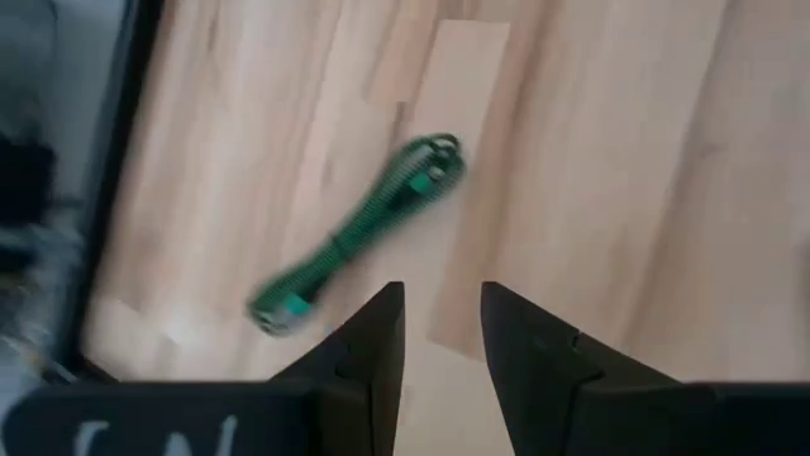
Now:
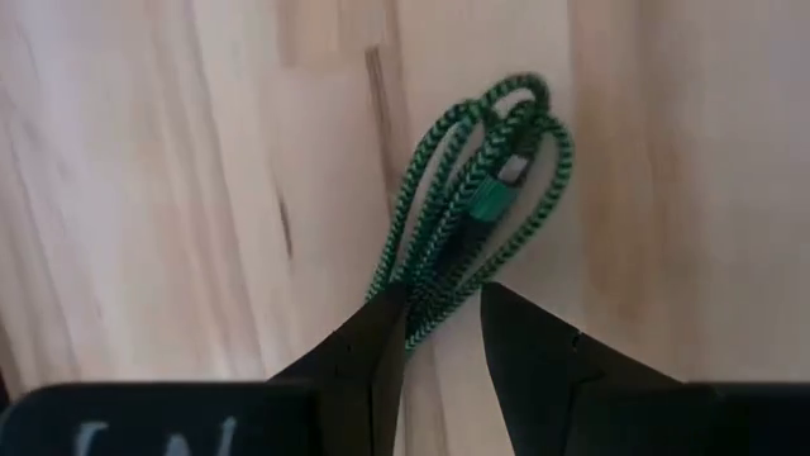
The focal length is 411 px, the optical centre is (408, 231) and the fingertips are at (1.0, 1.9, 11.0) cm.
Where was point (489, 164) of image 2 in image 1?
[426, 171]
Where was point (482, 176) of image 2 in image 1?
[419, 172]
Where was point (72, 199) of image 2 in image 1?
[222, 126]
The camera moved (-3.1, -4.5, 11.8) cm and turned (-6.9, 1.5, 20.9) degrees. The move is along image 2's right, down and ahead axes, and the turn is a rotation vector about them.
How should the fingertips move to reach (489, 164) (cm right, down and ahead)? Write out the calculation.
Same point in image 1: (426, 171)
Lens distortion: small
With the camera's turn undone = (426, 171) rotated by (6.9, -1.5, -20.9) degrees = (384, 120)
Shift in x = 384 - 489 = -105 px
Pixels from centre = 384 - 408 = -24 px
Depth = (focal length * move right - pixels from centre * move ahead) / shift = (411 * (-3.1) - (-24) * 11.8) / (-105) = (-1274.1 - (-283.2)) / (-105) = -990.9 / (-105) = 9.4 cm
Right of the camera = (x - centre x) * depth / focal length = (489 - 408) * 9.4 / 411 = 1.9 cm
Down from the camera = (y - centre y) * depth / focal length = (164 - 231) * 9.4 / 411 = -1.5 cm
Offset = (right, down, depth) - fingertips = (1.9, -1.5, 9.4) - (1.0, 1.9, 11.0) = (0.9, -3.4, -1.6) cm
Would the fingertips close on that exact spot? no
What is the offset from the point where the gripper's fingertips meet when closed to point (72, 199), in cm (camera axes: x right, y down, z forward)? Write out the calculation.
Same point in image 1: (222, 126)
Lens distortion: small
With the camera's turn undone = (222, 126) rotated by (6.9, -1.5, -20.9) degrees = (168, 151)
Shift in x = 168 - 72 = 96 px
Pixels from centre = 168 - 408 = -240 px
Depth = (focal length * move right - pixels from centre * move ahead) / shift = (411 * (-3.1) - (-240) * 11.8) / 96 = (-1274.1 - (-2832)) / 96 = 1557.9 / 96 = 16.2 cm
Right of the camera ≈ -13.4 cm
Down from the camera ≈ -1.3 cm
Offset = (right, down, depth) - fingertips = (-13.4, -1.3, 16.2) - (1.0, 1.9, 11.0) = (-14.4, -3.2, 5.2) cm
Would the fingertips close on that exact spot? no
